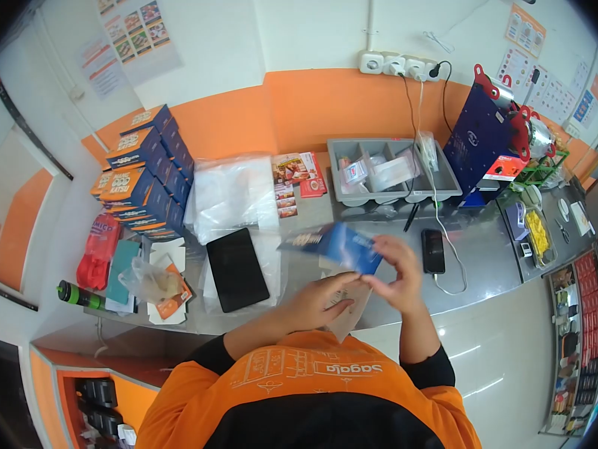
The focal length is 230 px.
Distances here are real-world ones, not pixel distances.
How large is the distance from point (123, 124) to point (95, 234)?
20.63 inches

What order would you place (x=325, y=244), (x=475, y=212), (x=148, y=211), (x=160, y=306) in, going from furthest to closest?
(x=475, y=212), (x=160, y=306), (x=148, y=211), (x=325, y=244)

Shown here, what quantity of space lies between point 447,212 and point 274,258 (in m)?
0.727

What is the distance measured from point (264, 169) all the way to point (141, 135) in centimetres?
46.7

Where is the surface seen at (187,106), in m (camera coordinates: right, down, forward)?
(-0.394, -0.420, 0.666)

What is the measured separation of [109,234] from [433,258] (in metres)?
1.317

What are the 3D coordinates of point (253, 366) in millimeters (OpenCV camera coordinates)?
(-64, 197, 271)

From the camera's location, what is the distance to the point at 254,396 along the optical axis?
210 millimetres

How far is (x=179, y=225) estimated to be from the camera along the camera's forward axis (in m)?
0.795

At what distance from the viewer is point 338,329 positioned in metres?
0.390

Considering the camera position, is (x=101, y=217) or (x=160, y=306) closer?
(x=160, y=306)

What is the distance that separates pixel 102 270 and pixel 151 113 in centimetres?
69.4

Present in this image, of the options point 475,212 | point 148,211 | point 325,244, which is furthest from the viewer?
point 475,212

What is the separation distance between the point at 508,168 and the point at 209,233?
1092 mm

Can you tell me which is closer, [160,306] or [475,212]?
[160,306]

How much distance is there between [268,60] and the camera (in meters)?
0.636

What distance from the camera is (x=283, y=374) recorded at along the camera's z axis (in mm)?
256

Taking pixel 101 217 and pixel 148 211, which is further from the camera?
pixel 101 217

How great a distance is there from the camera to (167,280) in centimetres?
67.9

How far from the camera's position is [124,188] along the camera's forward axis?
1.737 ft

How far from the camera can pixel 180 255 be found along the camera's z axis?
2.492 feet

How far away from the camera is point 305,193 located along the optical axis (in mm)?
843

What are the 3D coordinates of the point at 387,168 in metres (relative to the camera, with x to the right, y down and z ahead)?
(0.320, -0.204, 0.774)
